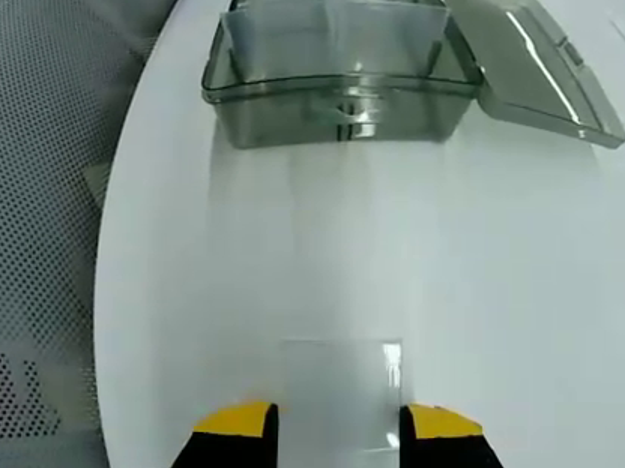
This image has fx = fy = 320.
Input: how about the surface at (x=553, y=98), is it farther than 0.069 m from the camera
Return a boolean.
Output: true
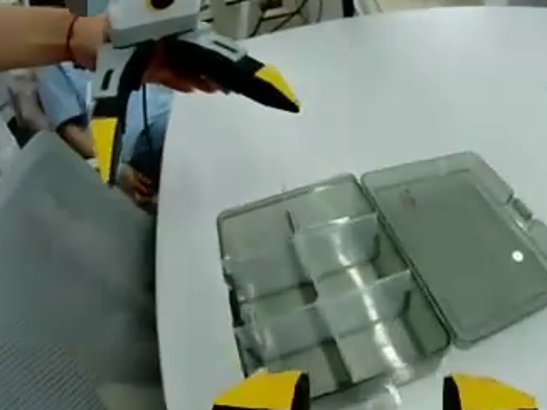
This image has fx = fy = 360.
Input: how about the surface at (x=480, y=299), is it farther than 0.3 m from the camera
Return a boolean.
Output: false
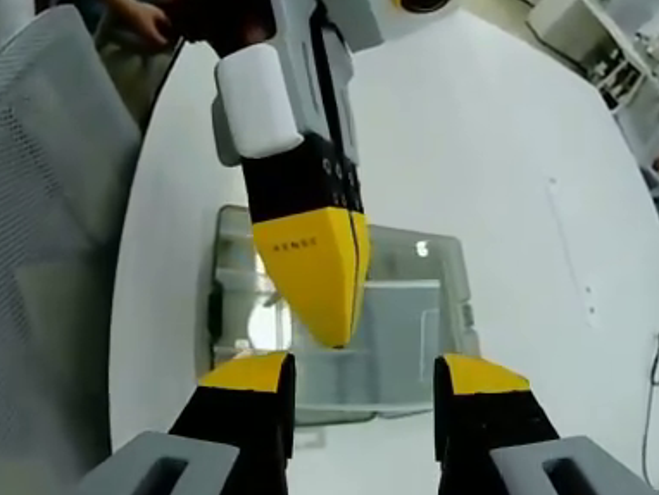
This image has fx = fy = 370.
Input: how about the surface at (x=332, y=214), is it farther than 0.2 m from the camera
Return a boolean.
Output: false
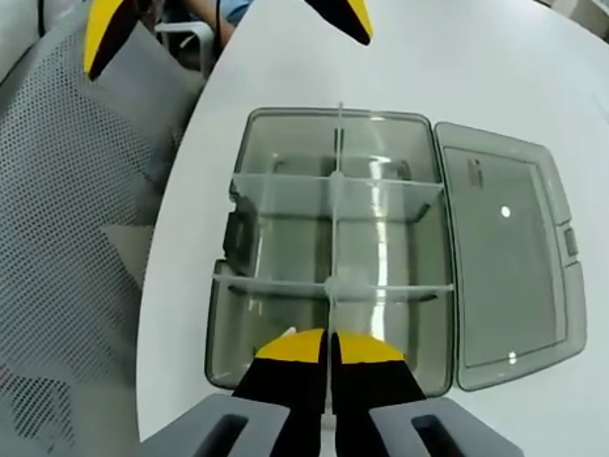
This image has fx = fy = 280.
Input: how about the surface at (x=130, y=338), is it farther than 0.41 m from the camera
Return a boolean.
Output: false
